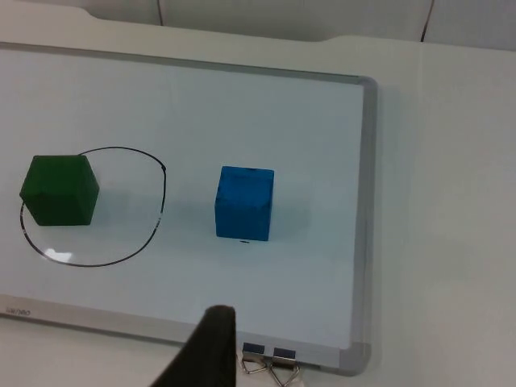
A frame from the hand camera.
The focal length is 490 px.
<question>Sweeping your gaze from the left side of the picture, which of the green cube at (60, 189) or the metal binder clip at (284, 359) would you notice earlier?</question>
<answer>The green cube.</answer>
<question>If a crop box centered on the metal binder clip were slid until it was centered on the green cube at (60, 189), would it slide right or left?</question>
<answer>Left.</answer>
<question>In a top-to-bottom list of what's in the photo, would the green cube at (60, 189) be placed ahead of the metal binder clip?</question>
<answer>Yes.</answer>
